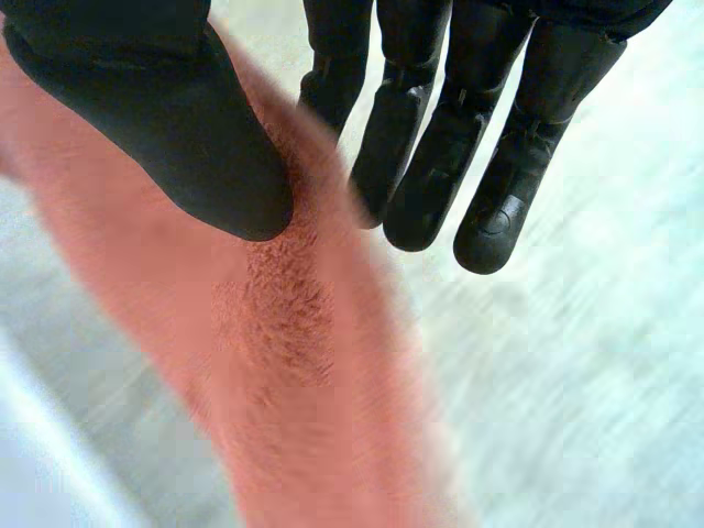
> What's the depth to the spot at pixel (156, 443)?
Looks like 594 mm.
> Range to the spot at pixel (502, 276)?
Roughly 608 mm from the viewpoint.
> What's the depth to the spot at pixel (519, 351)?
That's 584 mm.
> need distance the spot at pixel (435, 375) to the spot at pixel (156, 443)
Around 394 mm, point to point.
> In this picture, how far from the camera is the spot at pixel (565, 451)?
I'd estimate 552 mm.
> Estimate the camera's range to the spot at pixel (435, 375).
It's about 586 mm away.
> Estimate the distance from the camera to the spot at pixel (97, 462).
That's 561 mm.
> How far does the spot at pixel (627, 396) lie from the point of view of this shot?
Approximately 561 mm.
